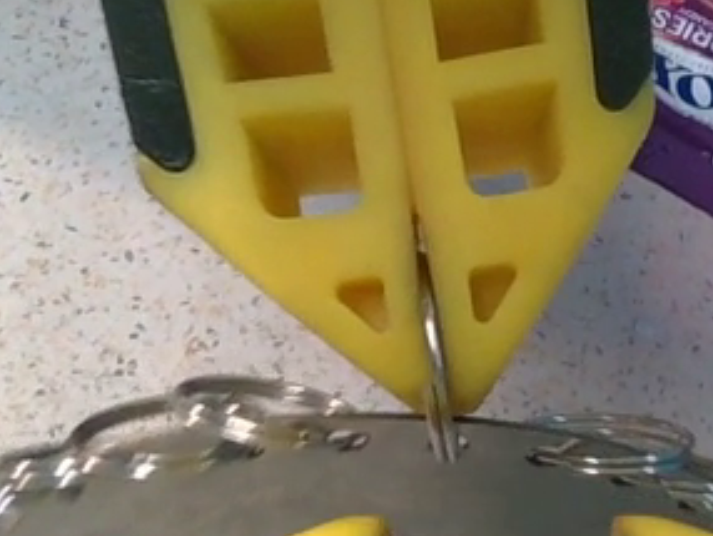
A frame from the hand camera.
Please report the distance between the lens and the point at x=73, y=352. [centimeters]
~28.8cm
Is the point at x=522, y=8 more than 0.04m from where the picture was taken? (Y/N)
Y
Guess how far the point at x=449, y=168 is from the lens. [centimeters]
~9.5cm
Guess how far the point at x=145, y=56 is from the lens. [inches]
~3.7in
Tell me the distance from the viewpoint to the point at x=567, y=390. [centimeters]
~31.4cm
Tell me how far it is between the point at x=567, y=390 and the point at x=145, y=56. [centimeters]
~24.4cm
